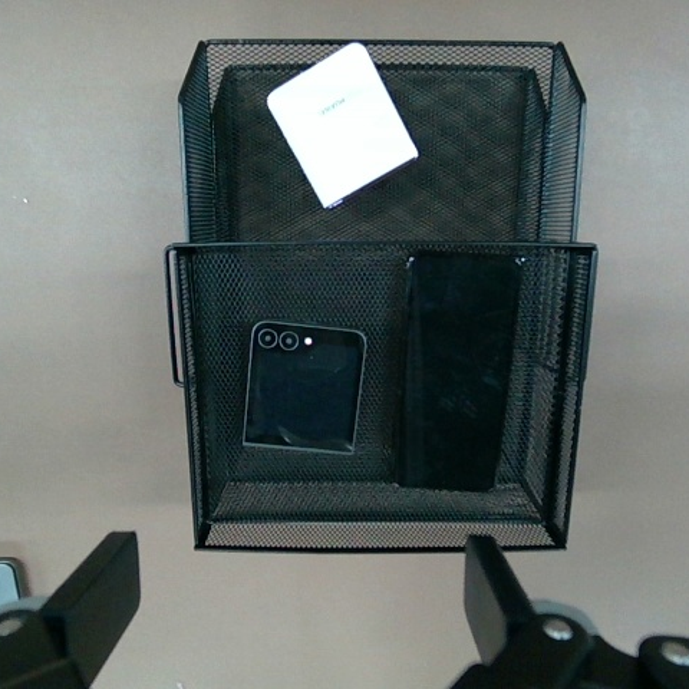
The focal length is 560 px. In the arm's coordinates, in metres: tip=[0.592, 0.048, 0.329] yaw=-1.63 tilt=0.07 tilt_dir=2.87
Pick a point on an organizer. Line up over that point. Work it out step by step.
Organizer: at (569, 289)
Going straight down, the gripper lands at: (328, 383)
Error right in the image: about 0.153 m
Error up in the image: about 0.058 m
Image right, in the arm's axes = (cos(yaw), sin(yaw)) = (cos(-1.63), sin(-1.63)) = (-0.059, -0.998)
Image up, in the arm's axes = (-sin(yaw), cos(yaw)) = (0.998, -0.059)
Move = error right * image right + error up * image up = 0.153 * (-0.059, -0.998) + 0.058 * (0.998, -0.059) = (0.049, -0.156) m
New position = tip + move = (0.592, 0.048) + (0.049, -0.156) = (0.641, -0.108) m
Distance to move = sqrt(0.049^2 + (-0.156)^2) = 0.164 m
Lined up to begin with (within 0.02 m)? 0.164 >= 0.02, so no
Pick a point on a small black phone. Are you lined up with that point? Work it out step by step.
Small black phone: at (305, 385)
Going straight down, the gripper lands at: (328, 383)
Error right in the image: about -0.015 m
Error up in the image: about -0.001 m
Image right, in the arm's axes = (cos(yaw), sin(yaw)) = (cos(-1.63), sin(-1.63)) = (-0.059, -0.998)
Image up, in the arm's axes = (-sin(yaw), cos(yaw)) = (0.998, -0.059)
Move = error right * image right + error up * image up = -0.015 * (-0.059, -0.998) + (-0.001) * (0.998, -0.059) = (0.000, 0.015) m
New position = tip + move = (0.592, 0.048) + (0.000, 0.015) = (0.592, 0.063) m
Distance to move = sqrt(0.000^2 + 0.015^2) = 0.015 m
Lined up (within 0.02 m)? 0.015 < 0.02, so yes
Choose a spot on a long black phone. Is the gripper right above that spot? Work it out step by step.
Long black phone: at (460, 371)
Going straight down, the gripper lands at: (328, 383)
Error right in the image: about 0.084 m
Error up in the image: about 0.008 m
Image right, in the arm's axes = (cos(yaw), sin(yaw)) = (cos(-1.63), sin(-1.63)) = (-0.059, -0.998)
Image up, in the arm's axes = (-sin(yaw), cos(yaw)) = (0.998, -0.059)
Move = error right * image right + error up * image up = 0.084 * (-0.059, -0.998) + 0.008 * (0.998, -0.059) = (0.003, -0.084) m
New position = tip + move = (0.592, 0.048) + (0.003, -0.084) = (0.595, -0.036) m
Distance to move = sqrt(0.003^2 + (-0.084)^2) = 0.084 m
Lined up (within 0.02 m)? 0.084 >= 0.02, so no
